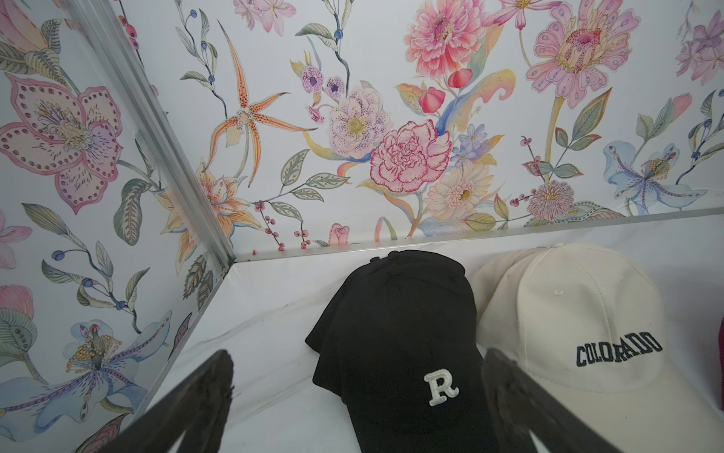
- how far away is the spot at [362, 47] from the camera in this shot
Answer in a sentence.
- The spot at [362, 47] sits about 40.6 centimeters away.
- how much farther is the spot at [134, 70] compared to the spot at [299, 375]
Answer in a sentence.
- The spot at [134, 70] sits 6.2 centimeters further back.
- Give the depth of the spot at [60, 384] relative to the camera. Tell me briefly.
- Roughly 30.9 centimeters from the viewpoint.
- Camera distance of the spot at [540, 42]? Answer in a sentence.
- That's 39.8 centimeters.
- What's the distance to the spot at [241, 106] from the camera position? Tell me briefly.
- Close to 45.0 centimeters.
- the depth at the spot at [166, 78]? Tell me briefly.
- Roughly 42.7 centimeters from the viewpoint.
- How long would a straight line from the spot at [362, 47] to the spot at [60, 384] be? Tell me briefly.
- roughly 58.7 centimeters
